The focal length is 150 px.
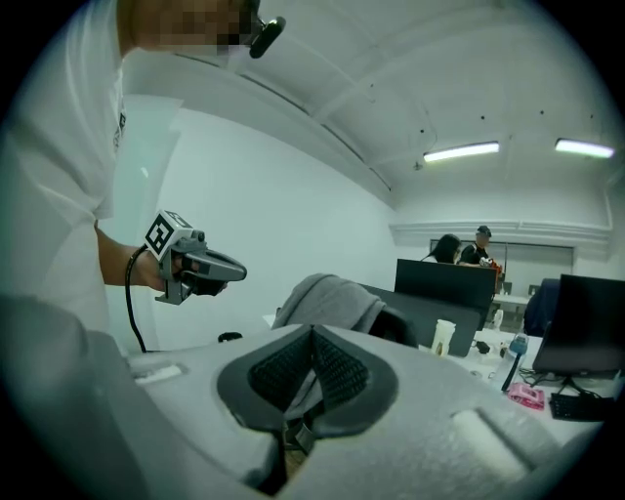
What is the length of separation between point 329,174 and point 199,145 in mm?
1890

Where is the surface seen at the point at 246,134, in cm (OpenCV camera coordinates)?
(-83.0, -146.9, 144.3)

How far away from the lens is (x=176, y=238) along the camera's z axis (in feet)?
0.657

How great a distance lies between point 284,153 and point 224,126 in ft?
2.798

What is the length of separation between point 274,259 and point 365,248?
1.947 m

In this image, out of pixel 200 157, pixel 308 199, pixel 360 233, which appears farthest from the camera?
pixel 360 233

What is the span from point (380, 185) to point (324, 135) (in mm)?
2162

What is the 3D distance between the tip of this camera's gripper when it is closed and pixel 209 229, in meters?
1.629

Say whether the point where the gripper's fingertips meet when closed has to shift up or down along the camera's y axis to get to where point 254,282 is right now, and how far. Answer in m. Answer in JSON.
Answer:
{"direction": "down", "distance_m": 0.299}

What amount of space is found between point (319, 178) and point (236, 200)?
131.1 centimetres

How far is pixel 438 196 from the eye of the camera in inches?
116.32

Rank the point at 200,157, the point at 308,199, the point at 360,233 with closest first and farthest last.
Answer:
the point at 200,157 < the point at 308,199 < the point at 360,233

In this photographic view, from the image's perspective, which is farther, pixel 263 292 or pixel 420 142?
pixel 420 142

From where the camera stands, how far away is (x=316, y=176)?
212.1cm

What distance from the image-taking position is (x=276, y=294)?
179.9 centimetres

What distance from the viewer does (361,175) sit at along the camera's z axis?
125.28 inches

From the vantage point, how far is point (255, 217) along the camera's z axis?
63.29 inches

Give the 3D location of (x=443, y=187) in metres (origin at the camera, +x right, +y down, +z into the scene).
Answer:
(3.302, -1.661, 2.819)

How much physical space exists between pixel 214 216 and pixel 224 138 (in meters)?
0.951

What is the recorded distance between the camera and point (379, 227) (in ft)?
10.743

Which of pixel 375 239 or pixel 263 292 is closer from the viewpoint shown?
pixel 263 292

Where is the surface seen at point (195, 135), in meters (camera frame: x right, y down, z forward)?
(-1.292, -1.289, 1.093)

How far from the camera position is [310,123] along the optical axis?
2158 millimetres

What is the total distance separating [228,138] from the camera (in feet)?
4.330

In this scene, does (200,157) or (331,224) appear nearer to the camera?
(200,157)

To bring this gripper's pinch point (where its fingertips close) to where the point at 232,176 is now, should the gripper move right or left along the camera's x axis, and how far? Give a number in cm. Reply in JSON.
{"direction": "left", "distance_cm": 89.0}

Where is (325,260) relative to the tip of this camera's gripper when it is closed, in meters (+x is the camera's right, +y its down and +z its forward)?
(0.197, 0.069, 2.167)
